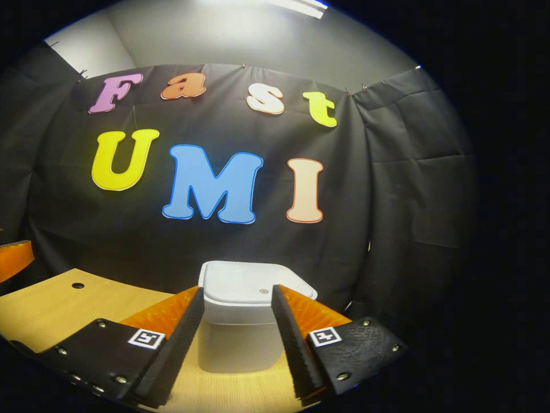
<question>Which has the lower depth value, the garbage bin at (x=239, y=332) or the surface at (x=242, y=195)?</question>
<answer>The garbage bin at (x=239, y=332)</answer>
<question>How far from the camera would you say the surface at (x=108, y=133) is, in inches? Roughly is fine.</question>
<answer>Approximately 18 inches</answer>
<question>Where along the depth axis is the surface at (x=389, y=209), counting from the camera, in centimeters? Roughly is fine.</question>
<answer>Approximately 76 centimeters</answer>
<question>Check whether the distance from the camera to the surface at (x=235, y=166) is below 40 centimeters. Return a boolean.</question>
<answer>False</answer>
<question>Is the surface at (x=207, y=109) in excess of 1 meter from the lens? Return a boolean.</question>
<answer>False</answer>
